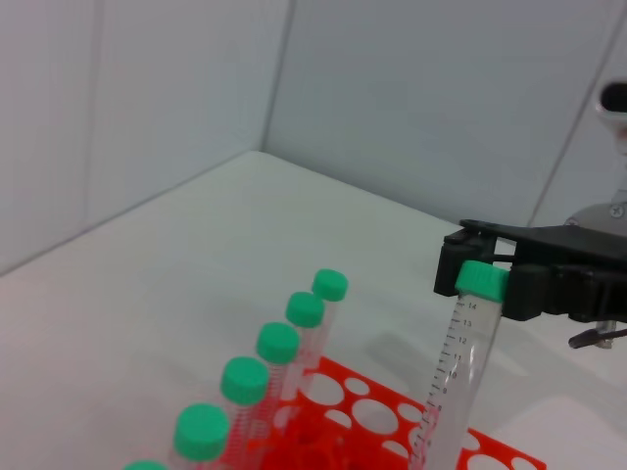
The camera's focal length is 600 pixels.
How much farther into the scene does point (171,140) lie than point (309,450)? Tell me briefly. Around 0.293 metres, I think.
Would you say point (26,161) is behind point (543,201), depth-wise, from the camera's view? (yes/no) no
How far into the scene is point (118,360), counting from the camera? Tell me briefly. Around 0.417 metres.
